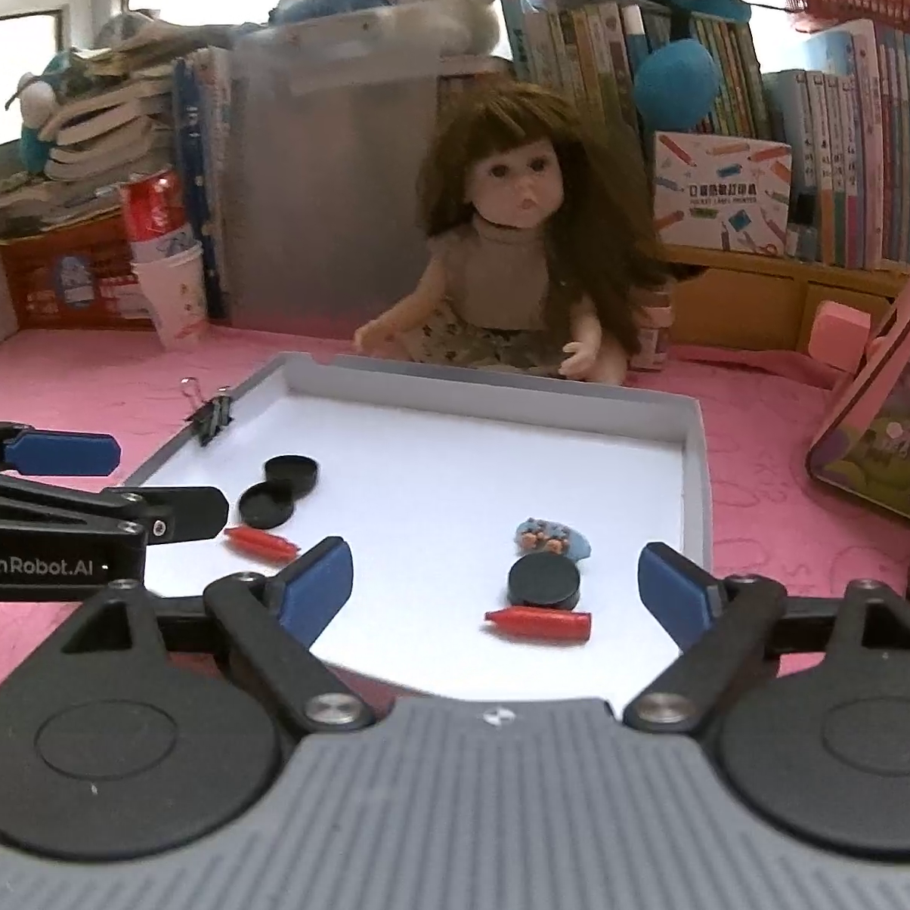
- Scanning the photo from the right edge inward, does the black binder clip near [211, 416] show up later than the doll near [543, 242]?
= yes
- If the image were mirrored left-to-right, which side would the doll be on relative to the black binder clip, left or right?
= left
- Suppose a haze effect is added that grows stronger toward the top of the picture; which of the black binder clip or the doll looks hazier?
= the doll
